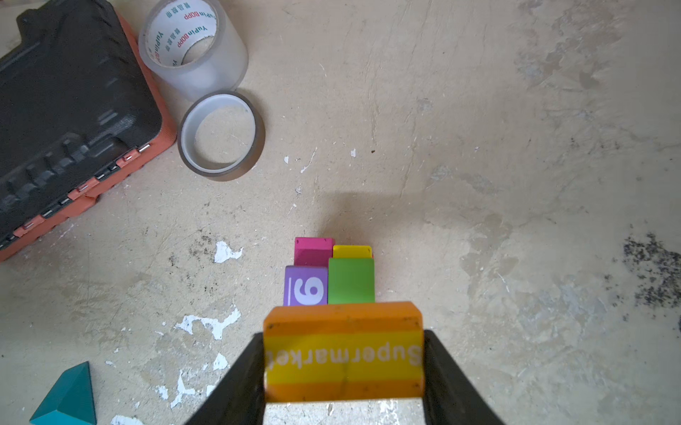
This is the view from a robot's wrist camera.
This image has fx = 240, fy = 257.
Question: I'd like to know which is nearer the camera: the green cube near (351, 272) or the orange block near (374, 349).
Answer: orange block

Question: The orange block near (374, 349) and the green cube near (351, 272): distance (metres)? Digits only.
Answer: 0.076

